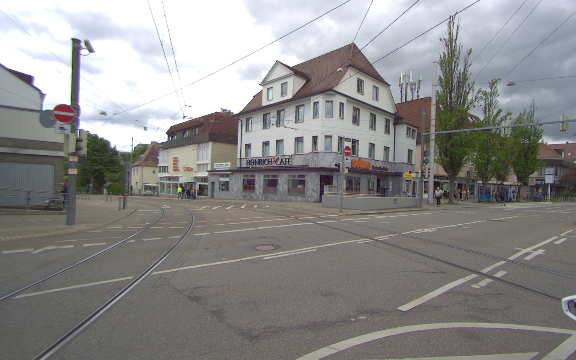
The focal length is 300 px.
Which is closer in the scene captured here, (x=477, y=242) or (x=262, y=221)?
(x=477, y=242)

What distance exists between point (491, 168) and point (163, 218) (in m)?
36.9

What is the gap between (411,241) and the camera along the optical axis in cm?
773

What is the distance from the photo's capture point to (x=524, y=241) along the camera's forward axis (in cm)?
798

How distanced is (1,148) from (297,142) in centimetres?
2085

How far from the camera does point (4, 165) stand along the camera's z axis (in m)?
15.5

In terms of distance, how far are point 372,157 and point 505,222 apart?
765 inches

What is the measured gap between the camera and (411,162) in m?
34.8

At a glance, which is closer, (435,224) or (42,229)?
(42,229)

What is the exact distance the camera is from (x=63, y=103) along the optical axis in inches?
384

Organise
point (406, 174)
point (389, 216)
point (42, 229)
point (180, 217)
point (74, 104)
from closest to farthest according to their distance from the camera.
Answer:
point (42, 229), point (74, 104), point (180, 217), point (389, 216), point (406, 174)

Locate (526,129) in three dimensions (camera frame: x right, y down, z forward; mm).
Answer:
(32710, -6984, 40971)

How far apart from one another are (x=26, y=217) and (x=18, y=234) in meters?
3.38

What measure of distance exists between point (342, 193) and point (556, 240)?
1240 cm

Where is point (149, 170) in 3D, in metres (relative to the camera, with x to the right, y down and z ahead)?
(-31.01, -2.39, 65.16)

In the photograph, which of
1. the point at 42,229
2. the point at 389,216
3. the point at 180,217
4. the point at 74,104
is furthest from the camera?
the point at 389,216

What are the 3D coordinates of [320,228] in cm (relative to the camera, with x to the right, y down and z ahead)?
(100, 144, 967)

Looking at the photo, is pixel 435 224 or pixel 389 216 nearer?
pixel 435 224

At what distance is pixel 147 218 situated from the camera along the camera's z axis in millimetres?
11893

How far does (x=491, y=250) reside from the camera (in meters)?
6.78

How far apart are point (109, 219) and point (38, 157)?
29.5 ft

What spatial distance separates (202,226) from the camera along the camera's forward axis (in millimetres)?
9939

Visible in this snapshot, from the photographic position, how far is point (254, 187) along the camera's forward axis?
33.0m
